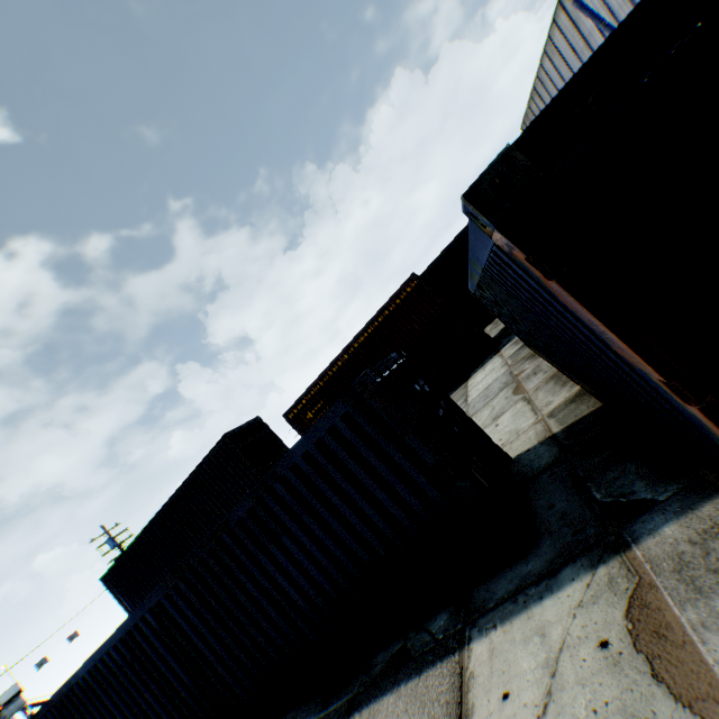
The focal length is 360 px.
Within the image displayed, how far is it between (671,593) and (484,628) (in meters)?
1.98

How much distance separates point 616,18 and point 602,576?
26171mm

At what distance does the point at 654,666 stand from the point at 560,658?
783 millimetres

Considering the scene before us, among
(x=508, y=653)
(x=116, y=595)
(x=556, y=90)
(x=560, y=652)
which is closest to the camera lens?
(x=560, y=652)

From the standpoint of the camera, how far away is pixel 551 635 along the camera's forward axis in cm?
330

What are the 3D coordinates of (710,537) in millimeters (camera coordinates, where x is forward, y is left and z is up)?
(2883, -2815, -1428)

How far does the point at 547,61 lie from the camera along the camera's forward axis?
82.9ft

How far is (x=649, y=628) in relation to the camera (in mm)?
2705

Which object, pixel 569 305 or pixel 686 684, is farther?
pixel 686 684

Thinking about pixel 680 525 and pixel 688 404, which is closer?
pixel 688 404

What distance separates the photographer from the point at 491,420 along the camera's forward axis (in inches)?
384

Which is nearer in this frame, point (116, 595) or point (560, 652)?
point (560, 652)

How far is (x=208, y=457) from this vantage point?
1568cm

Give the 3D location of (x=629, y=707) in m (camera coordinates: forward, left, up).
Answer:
(2.42, -1.82, -2.34)

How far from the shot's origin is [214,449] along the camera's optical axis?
50.9 ft

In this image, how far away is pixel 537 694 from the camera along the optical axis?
9.75 feet

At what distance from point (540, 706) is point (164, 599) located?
6436 mm

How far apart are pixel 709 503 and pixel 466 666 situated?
9.27 feet

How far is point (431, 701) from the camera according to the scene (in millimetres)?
3773

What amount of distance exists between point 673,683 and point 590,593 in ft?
3.24

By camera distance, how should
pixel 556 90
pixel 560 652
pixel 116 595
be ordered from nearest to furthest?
1. pixel 560 652
2. pixel 116 595
3. pixel 556 90

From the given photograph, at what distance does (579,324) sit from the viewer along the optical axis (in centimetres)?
210

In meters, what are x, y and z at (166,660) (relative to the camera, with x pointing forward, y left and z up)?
(6.83, 3.66, -5.71)
